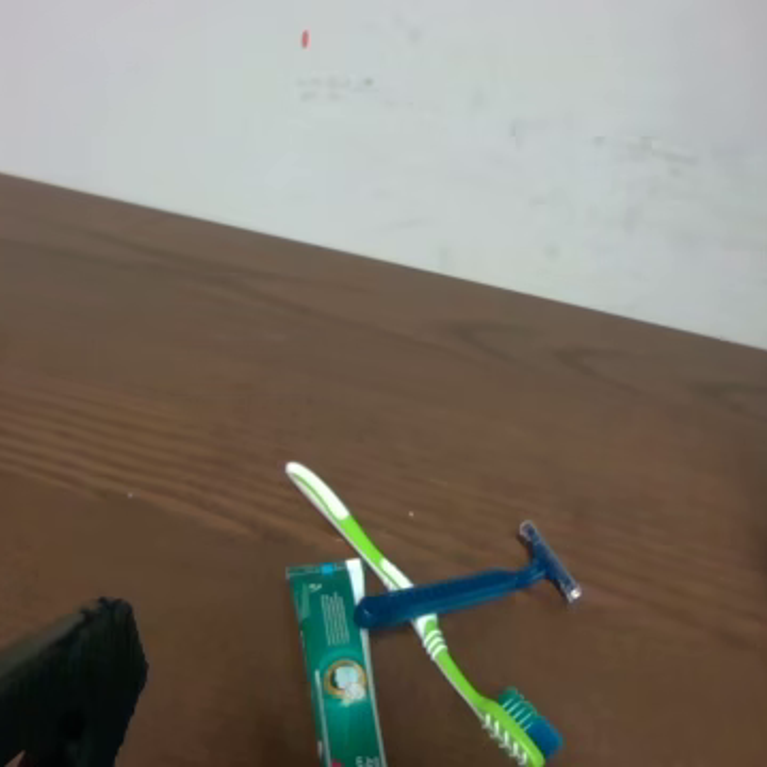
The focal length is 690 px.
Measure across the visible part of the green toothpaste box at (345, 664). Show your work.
Real size ≈ 2.3 cm
Endpoints: (305, 670), (368, 662)
Size in pixels = sqrt((368 - 305)^2 + (670 - 662)^2) = 64 px
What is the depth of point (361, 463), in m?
0.383
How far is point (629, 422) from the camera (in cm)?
47.1
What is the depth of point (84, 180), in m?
0.624
